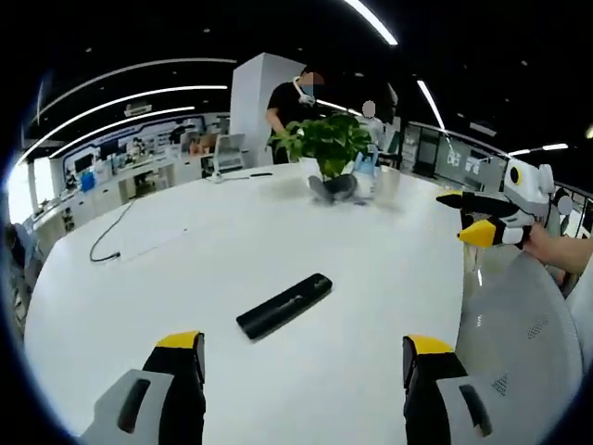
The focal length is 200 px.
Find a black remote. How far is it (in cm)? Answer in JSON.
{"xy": [284, 305], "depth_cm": 24.9}
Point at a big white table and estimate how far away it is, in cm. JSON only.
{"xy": [278, 241], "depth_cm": 41.1}
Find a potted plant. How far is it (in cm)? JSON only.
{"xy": [326, 147], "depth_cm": 61.3}
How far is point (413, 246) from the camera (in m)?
0.428
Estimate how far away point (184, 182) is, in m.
2.090
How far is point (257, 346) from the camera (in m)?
0.206
